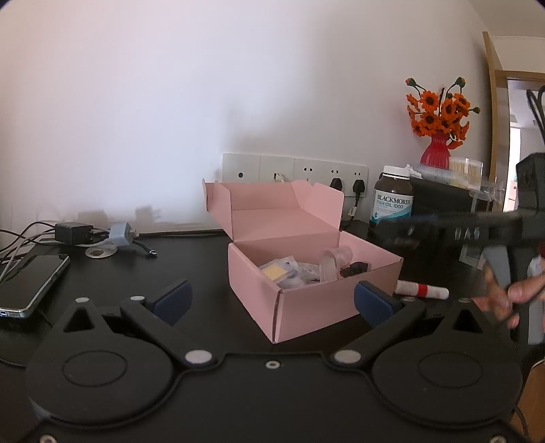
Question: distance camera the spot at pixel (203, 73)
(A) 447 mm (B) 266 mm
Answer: (A)

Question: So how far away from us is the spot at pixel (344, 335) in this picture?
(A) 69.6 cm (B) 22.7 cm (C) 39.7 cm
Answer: (B)

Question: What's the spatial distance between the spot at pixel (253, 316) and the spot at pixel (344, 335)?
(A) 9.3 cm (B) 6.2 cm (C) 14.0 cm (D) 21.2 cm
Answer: (A)

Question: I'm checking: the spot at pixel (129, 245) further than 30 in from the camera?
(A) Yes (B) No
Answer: (B)

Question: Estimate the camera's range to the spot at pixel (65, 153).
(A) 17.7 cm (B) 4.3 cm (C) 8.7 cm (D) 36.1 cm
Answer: (D)

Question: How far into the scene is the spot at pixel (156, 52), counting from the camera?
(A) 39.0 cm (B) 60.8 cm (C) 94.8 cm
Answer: (A)

